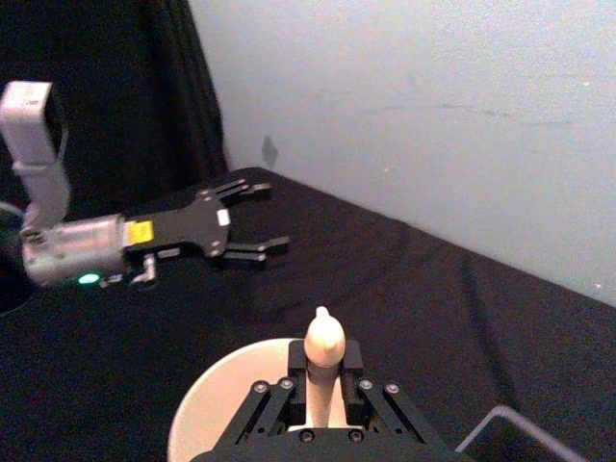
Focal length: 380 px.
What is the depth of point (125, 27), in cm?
81.2
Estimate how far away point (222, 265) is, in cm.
34.8
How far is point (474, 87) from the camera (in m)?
0.408
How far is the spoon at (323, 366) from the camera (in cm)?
14.2
